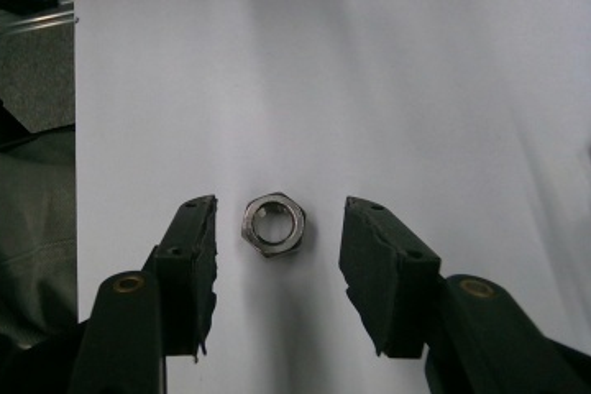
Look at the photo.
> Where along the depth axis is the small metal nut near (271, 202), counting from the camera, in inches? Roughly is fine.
Maybe 5 inches.
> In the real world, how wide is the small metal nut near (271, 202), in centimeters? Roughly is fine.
2 centimeters
